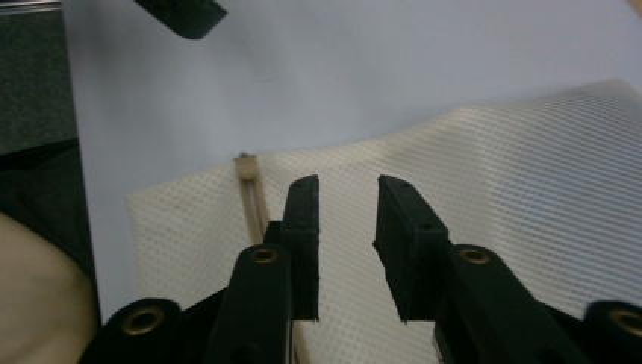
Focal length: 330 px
**Question:** Distance of the spot at (433,169) relative to the spot at (436,302)? In centimeters, please.
**Answer:** Approx. 13.9 cm.

**Question:** Depth reading at the spot at (433,169)? In centimeters, please.
**Answer:** Approx. 20.1 cm.

**Question:** What's the depth of the spot at (24,287) in this frame? In centimeters, please.
**Answer:** Approx. 20.5 cm.

**Question:** Which is closer to where the photo was taken from, the spot at (288,261) or the spot at (453,65)?
**Answer:** The spot at (288,261).

**Question:** Please tell me the depth of the spot at (498,17) as seen from the camera. In centimeters, please.
**Answer:** Approx. 28.6 cm.

